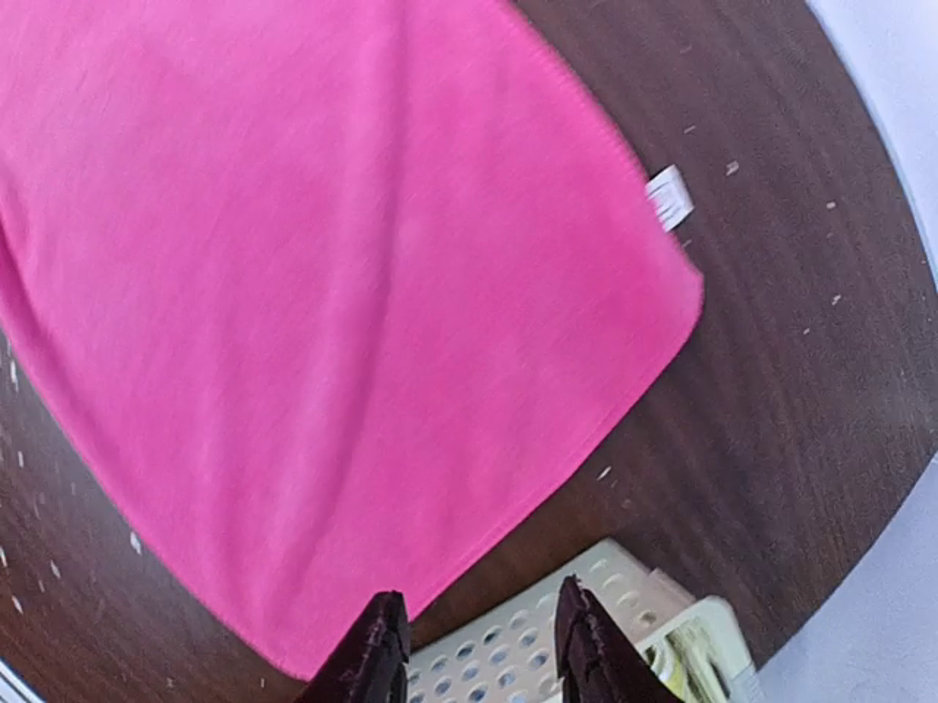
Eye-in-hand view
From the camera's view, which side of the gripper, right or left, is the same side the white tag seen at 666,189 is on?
right
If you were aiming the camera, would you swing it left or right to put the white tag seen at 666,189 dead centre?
right
